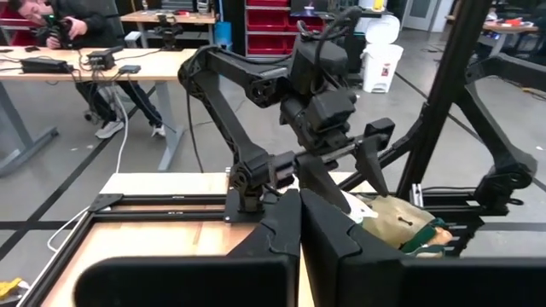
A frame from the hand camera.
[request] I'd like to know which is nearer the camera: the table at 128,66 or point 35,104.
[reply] The table at 128,66 is closer to the camera.
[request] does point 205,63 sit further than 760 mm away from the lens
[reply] no
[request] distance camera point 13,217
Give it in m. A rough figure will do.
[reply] Approximately 1.74 m.
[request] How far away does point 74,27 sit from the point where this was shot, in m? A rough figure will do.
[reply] Approximately 1.95 m.
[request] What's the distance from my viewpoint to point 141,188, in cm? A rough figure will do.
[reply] Approximately 72 cm.
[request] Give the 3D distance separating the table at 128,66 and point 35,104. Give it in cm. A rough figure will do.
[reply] Roughly 215 cm.
